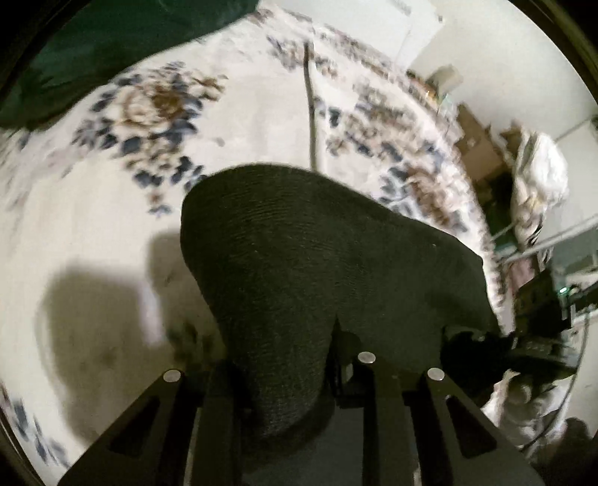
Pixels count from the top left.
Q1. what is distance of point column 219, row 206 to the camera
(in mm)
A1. About 92 mm

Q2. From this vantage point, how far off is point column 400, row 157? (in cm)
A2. About 34.7 cm

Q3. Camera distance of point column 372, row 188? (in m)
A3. About 0.278 m

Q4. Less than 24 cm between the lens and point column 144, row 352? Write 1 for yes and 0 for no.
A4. 1

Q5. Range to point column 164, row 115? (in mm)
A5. About 182 mm

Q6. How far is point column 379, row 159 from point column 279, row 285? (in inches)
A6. About 11.8 in

